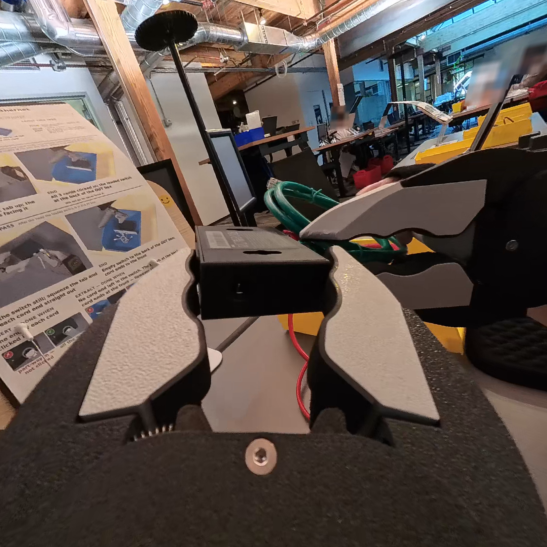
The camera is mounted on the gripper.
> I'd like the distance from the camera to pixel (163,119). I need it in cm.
About 477.0 centimeters.
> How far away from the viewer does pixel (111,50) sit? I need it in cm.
About 241.2 centimeters.
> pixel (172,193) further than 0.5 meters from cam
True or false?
True.
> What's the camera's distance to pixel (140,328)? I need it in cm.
About 7.9 centimeters.
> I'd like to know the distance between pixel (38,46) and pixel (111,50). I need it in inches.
About 35.1 inches.
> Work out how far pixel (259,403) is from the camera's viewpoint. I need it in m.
About 0.395 meters.
